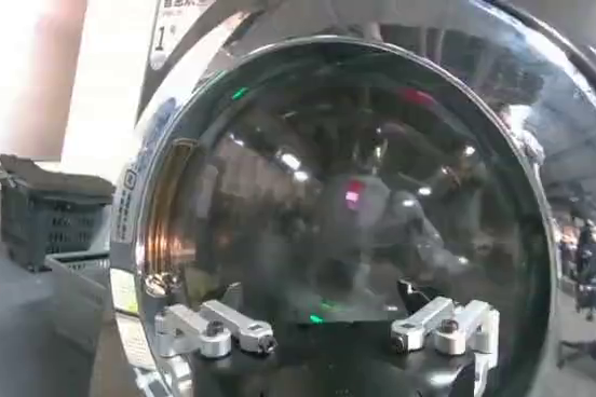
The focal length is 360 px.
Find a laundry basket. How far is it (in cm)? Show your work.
Pixel: (75, 320)
Edge pixels: (77, 252), (77, 344)
Span in the image = 344 - 252 = 92 px
Actual span ≈ 29.8 cm
Distance = focal length · actual span / span in the image = 360 · 29.8 / 92 = 116.6 cm
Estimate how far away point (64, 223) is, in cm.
158.9
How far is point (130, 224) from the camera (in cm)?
44.3
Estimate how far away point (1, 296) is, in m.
1.304
